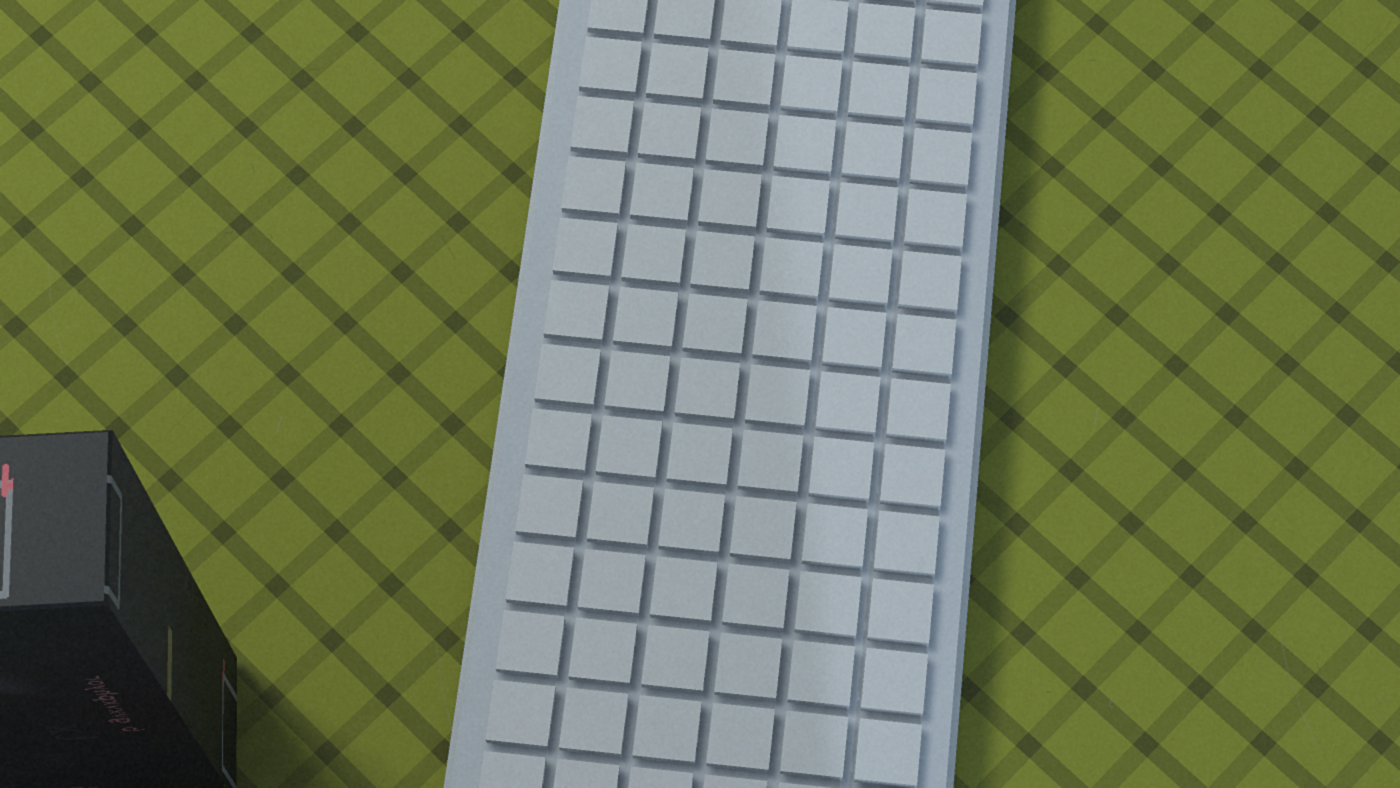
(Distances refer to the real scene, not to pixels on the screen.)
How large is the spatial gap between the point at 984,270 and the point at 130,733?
0.867ft

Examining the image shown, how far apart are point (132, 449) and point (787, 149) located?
0.652 ft

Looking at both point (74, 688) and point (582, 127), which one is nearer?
point (74, 688)

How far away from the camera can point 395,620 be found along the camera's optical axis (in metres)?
0.769

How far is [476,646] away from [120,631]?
0.155 meters

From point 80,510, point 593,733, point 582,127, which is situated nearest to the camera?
point 80,510

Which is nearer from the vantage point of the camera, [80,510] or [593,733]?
[80,510]

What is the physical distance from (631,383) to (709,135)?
7.8 centimetres

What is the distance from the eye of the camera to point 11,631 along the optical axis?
60.6 centimetres

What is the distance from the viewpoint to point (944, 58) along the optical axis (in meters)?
0.810

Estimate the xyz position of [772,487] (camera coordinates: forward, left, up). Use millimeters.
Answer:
(762, -19, -25)

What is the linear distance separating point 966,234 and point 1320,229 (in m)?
0.103

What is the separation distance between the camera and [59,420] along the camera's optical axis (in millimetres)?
791

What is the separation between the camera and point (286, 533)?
0.778 meters

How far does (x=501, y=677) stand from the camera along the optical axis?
0.747 m

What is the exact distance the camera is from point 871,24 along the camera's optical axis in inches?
32.06

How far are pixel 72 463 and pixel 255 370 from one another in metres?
0.193

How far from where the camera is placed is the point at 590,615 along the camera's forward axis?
2.469 ft

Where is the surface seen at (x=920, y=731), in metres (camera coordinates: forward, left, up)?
(0.737, -0.057, -0.087)

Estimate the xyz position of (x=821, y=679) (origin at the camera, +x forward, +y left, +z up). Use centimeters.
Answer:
(74.3, -3.1, -7.4)

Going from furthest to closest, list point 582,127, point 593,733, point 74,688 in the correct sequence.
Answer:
1. point 582,127
2. point 593,733
3. point 74,688

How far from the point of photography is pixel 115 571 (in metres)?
0.603

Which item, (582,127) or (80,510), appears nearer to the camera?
(80,510)
